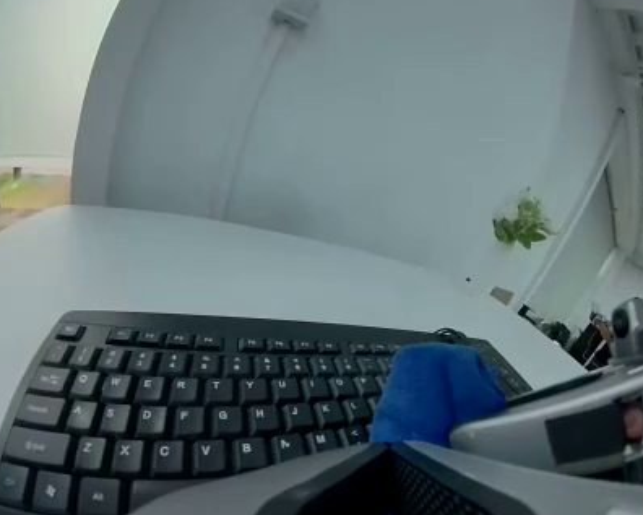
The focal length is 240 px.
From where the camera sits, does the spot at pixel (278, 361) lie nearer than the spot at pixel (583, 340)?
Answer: yes
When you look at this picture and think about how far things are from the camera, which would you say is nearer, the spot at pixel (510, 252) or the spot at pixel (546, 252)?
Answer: the spot at pixel (510, 252)
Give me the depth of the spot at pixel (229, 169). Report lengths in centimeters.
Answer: 59.9 centimeters
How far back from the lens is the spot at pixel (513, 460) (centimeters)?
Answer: 5.6 centimeters
